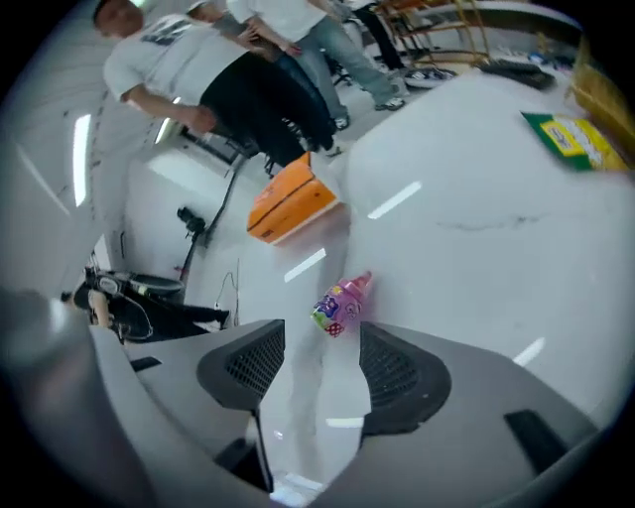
farthest of the spot at pixel (416, 187) and the spot at pixel (442, 318) - the spot at pixel (416, 187)
camera range to the spot at pixel (287, 270) - 24.8 centimetres
the spot at pixel (237, 212) → the spot at pixel (456, 238) length - 284.5 centimetres
viewer distance to the spot at pixel (237, 212) - 241.1 centimetres
depth reading for the spot at pixel (456, 238) - 11.2 centimetres
farther from lens, the spot at pixel (367, 194) or the spot at pixel (416, 318) - the spot at pixel (367, 194)
